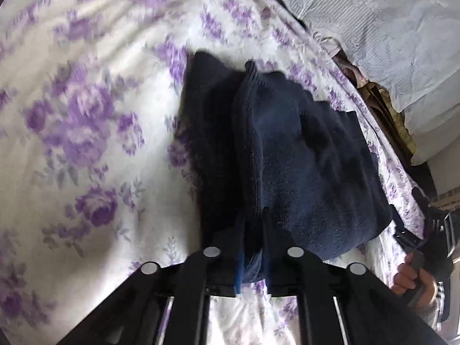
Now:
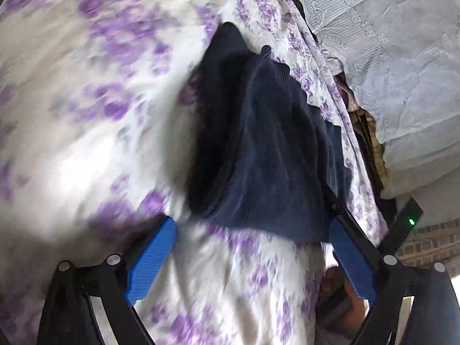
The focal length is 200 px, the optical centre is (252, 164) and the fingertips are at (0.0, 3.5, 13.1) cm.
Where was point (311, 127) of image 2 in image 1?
[324, 132]
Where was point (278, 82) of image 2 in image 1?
[276, 95]
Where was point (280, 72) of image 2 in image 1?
[276, 82]
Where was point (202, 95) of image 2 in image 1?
[193, 147]
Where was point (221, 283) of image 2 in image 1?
[259, 325]
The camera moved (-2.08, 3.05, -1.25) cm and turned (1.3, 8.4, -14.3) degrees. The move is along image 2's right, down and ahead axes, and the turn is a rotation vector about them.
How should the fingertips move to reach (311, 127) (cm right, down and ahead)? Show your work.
In image 1: (324, 132)
Lens distortion: small
Without the rotation = (324, 132) rotated by (-1.3, -8.4, 14.3) degrees = (297, 152)
Disparity in y = 152 − 127 = 25 px
Pixels from centre = 152 − 164 = -12 px
Depth = (focal length × move down − pixels from centre × move ahead) / disparity = (200 × 3.05 − (-12) × (-1.25)) / 25 = (610 − 15) / 25 = 595 / 25 = 23.8 cm
Right of the camera ≈ 7.4 cm
Down from the camera ≈ -4.6 cm
Offset = (right, down, depth) − fingertips = (7.4, -4.6, 23.8) − (0.0, 3.5, 13.1) = (7.4, -8.1, 10.7) cm
Would the fingertips close on that exact spot? no
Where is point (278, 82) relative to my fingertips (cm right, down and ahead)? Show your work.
In image 1: (276, 95)
Lens distortion: too large to triangulate
Estimated depth ≈ 20.9 cm
Right of the camera ≈ 2.9 cm
Down from the camera ≈ -9.2 cm
Offset = (right, down, depth) − fingertips = (2.9, -9.2, 20.9) − (0.0, 3.5, 13.1) = (2.9, -12.7, 7.8) cm
Would the fingertips close on that exact spot? no
